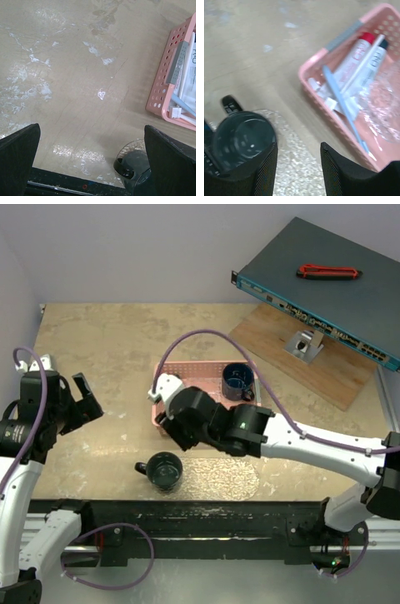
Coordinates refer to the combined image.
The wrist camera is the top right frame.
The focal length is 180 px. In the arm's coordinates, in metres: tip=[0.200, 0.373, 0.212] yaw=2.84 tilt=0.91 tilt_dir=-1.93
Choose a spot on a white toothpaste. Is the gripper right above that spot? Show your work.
White toothpaste: pixel (370, 67)
Going straight down, the gripper lands at: (292, 136)
Gap right in the picture ≈ 0.149 m
Gap up in the picture ≈ 0.129 m
Picture right, in the arm's axes = (cos(yaw), sin(yaw)) = (cos(2.84), sin(2.84)) = (-0.955, 0.297)
Picture up, in the arm's axes = (-sin(yaw), cos(yaw)) = (-0.297, -0.955)
Move = gap right * picture right + gap up * picture up = 0.149 * (-0.955, 0.297) + 0.129 * (-0.297, -0.955) = (-0.181, -0.079) m
New position = tip + move = (0.200, 0.373) + (-0.181, -0.079) = (0.019, 0.294) m
Length of the move = sqrt((-0.181)^2 + (-0.079)^2) = 0.197 m
Lined up (within 0.02 m)? 0.197 >= 0.02, so no
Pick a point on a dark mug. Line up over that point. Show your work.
Dark mug: pixel (242, 139)
Going straight down, the gripper lands at: (292, 136)
Gap right in the picture ≈ -0.074 m
Gap up in the picture ≈ 0.000 m
Picture right, in the arm's axes = (cos(yaw), sin(yaw)) = (cos(2.84), sin(2.84)) = (-0.955, 0.297)
Picture up, in the arm's axes = (-sin(yaw), cos(yaw)) = (-0.297, -0.955)
Move = gap right * picture right + gap up * picture up = -0.074 * (-0.955, 0.297) + 0.000 * (-0.297, -0.955) = (0.071, -0.022) m
New position = tip + move = (0.200, 0.373) + (0.071, -0.022) = (0.271, 0.351) m
Length of the move = sqrt(0.071^2 + (-0.022)^2) = 0.074 m
Already lined up (within 0.02 m)? 0.074 >= 0.02, so no
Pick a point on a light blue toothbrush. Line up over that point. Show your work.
Light blue toothbrush: pixel (341, 100)
Going straight down, the gripper lands at: (292, 136)
Gap right in the picture ≈ 0.090 m
Gap up in the picture ≈ 0.066 m
Picture right, in the arm's axes = (cos(yaw), sin(yaw)) = (cos(2.84), sin(2.84)) = (-0.955, 0.297)
Picture up, in the arm's axes = (-sin(yaw), cos(yaw)) = (-0.297, -0.955)
Move = gap right * picture right + gap up * picture up = 0.090 * (-0.955, 0.297) + 0.066 * (-0.297, -0.955) = (-0.106, -0.036) m
New position = tip + move = (0.200, 0.373) + (-0.106, -0.036) = (0.094, 0.337) m
Length of the move = sqrt((-0.106)^2 + (-0.036)^2) = 0.112 m
Already lined up (within 0.02 m)? 0.112 >= 0.02, so no
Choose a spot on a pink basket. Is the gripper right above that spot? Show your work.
Pink basket: pixel (317, 65)
Going straight down, the gripper lands at: (292, 136)
Gap right in the picture ≈ 0.042 m
Gap up in the picture ≈ 0.121 m
Picture right, in the arm's axes = (cos(yaw), sin(yaw)) = (cos(2.84), sin(2.84)) = (-0.955, 0.297)
Picture up, in the arm's axes = (-sin(yaw), cos(yaw)) = (-0.297, -0.955)
Move = gap right * picture right + gap up * picture up = 0.042 * (-0.955, 0.297) + 0.121 * (-0.297, -0.955) = (-0.076, -0.103) m
New position = tip + move = (0.200, 0.373) + (-0.076, -0.103) = (0.124, 0.270) m
Length of the move = sqrt((-0.076)^2 + (-0.103)^2) = 0.128 m
Lined up (within 0.02 m)? 0.128 >= 0.02, so no
